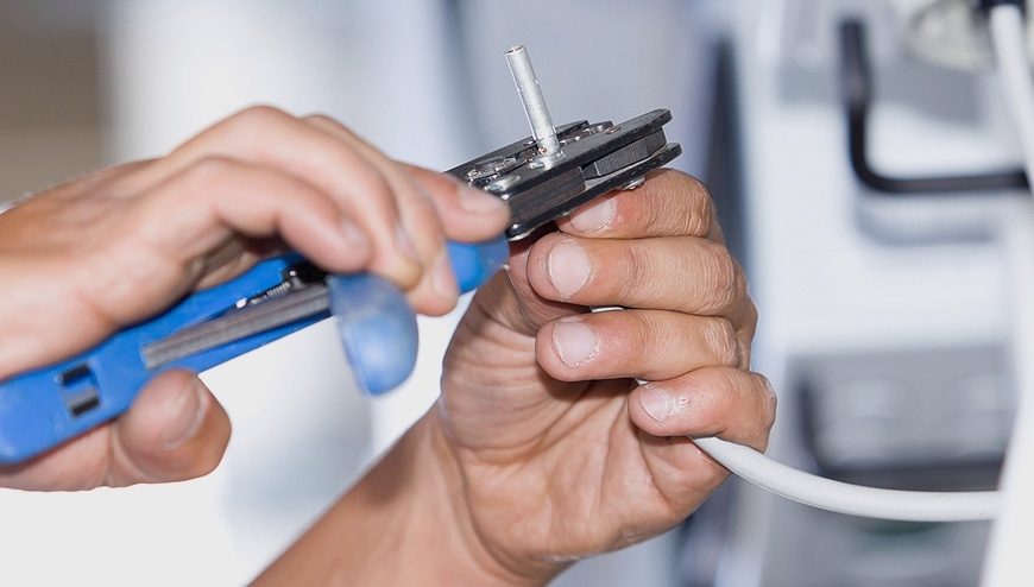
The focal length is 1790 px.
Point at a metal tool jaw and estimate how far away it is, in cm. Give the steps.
Location: (569, 171)
Edges: (470, 183), (674, 143)
Size in pixels = √((674 − 470)² + (183 − 143)²) = 208 px
Physical size ≈ 6.3 cm
Distance from the camera = focal length × physical size / size in pixels = 1790 × 6.3 / 208 = 54.2 cm
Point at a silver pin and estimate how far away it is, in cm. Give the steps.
Location: (534, 103)
Edges: (514, 45), (553, 159)
Size in pixels = √((553 − 514)² + (159 − 45)²) = 120 px
Physical size ≈ 3.7 cm
Distance from the camera = focal length × physical size / size in pixels = 1790 × 3.7 / 120 = 55.2 cm
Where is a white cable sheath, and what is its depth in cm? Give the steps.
Location: (850, 492)
Edges: (693, 440), (992, 516)
Size in pixels = √((992 − 693)² + (516 − 440)²) = 309 px
Physical size ≈ 9.2 cm
Distance from the camera = focal length × physical size / size in pixels = 1790 × 9.2 / 309 = 53.3 cm
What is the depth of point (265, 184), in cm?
46.1
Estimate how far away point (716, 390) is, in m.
0.582
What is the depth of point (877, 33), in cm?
79.5
